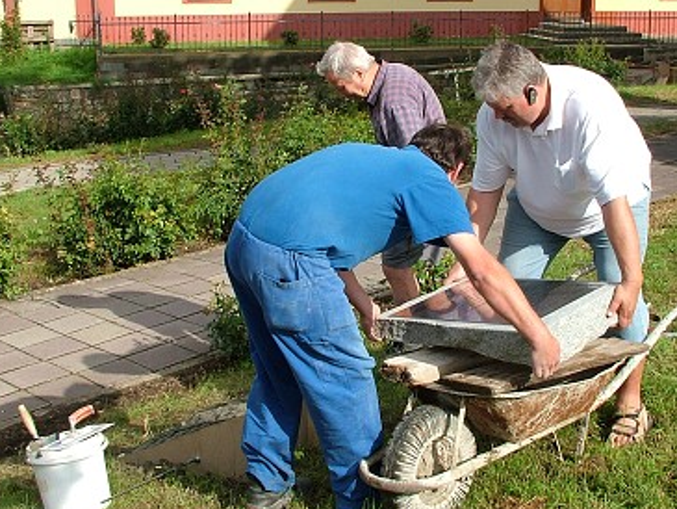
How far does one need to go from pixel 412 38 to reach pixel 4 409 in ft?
73.3

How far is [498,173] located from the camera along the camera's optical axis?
460cm

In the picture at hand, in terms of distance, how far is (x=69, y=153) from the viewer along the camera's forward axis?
53.9 ft

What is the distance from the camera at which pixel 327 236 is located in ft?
12.1

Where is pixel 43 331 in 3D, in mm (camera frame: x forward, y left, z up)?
(7276, 1969, -514)

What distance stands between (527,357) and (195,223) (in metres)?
5.71

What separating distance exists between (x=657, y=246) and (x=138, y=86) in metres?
12.7

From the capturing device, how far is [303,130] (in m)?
9.55

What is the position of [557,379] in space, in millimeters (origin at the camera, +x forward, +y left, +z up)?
(4007, -821, -469)

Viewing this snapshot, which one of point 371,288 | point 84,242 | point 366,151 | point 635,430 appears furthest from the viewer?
point 84,242

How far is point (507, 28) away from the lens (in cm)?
2836

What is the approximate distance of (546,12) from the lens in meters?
28.8

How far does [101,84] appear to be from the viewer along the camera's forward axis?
66.0 ft

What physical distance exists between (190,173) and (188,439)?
5.02 meters

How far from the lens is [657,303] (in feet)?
20.6

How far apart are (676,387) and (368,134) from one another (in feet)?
18.4

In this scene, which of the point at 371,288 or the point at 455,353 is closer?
the point at 455,353

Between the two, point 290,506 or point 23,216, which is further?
point 23,216

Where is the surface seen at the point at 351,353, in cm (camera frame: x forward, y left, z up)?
(384, -5, -35)

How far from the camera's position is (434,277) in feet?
20.9

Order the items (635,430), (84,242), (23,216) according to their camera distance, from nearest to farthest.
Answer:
(635,430) < (84,242) < (23,216)

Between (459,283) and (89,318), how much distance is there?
12.3 ft

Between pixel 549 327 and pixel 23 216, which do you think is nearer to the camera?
pixel 549 327
